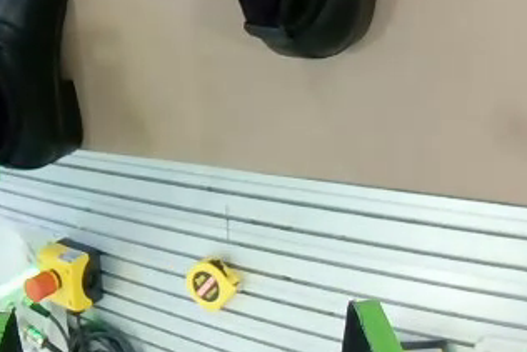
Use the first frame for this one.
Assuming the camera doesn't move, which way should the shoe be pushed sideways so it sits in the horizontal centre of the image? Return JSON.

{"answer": "right"}

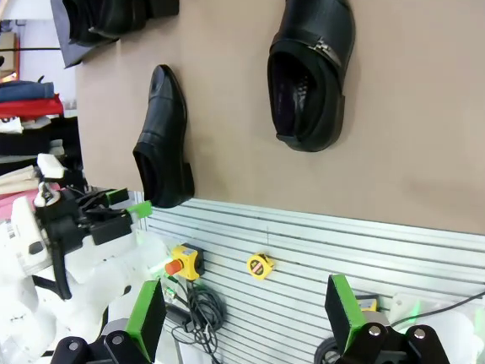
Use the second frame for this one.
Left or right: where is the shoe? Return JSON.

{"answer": "left"}

